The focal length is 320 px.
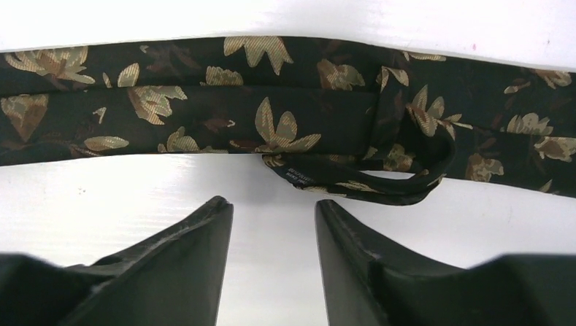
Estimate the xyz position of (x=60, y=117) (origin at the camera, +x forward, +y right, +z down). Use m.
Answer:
(0.141, -0.106, -0.021)

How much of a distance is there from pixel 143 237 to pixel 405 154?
0.16 m

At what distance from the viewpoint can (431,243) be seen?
22.0cm

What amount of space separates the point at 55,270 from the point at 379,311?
55mm

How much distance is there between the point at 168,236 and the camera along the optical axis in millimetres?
92

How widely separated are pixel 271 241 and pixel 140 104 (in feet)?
0.36

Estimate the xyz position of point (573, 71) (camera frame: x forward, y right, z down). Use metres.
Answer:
(0.191, 0.169, -0.054)

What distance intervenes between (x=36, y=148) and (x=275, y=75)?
0.12 metres

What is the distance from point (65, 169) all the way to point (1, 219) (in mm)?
48

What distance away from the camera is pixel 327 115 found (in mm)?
153

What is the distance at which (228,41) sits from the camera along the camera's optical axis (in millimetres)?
148

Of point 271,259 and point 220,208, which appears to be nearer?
point 220,208

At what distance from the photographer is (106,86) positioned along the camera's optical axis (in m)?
0.15

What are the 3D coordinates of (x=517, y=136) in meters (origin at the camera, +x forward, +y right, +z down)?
(0.197, 0.142, -0.017)

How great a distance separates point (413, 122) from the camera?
157mm

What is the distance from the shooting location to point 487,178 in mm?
204

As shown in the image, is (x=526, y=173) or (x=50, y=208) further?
(x=526, y=173)

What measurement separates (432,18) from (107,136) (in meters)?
0.17

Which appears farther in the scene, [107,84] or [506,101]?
[506,101]

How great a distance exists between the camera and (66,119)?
0.465 feet

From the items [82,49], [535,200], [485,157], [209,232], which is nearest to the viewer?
[209,232]

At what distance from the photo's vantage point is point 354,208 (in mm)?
200

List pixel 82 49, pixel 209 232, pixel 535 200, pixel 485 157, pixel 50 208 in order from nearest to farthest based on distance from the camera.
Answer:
pixel 209 232 → pixel 82 49 → pixel 50 208 → pixel 485 157 → pixel 535 200
